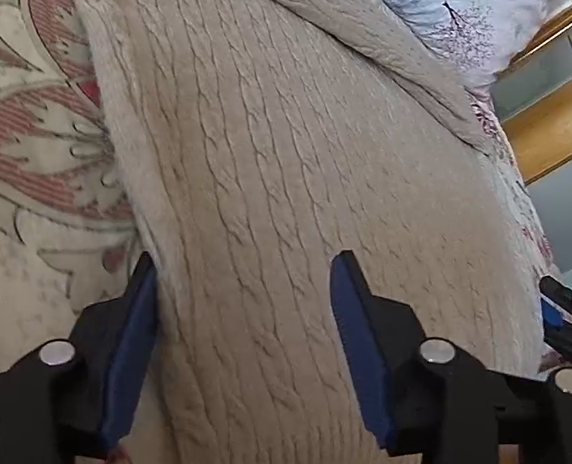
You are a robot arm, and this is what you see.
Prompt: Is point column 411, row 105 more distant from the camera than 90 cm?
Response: no

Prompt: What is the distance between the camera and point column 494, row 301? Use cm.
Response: 32.4

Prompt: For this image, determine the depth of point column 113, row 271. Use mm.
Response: 122

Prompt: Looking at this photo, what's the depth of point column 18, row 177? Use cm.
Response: 10.9

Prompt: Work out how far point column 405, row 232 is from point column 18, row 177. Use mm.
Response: 200

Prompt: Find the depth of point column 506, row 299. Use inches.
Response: 13.8

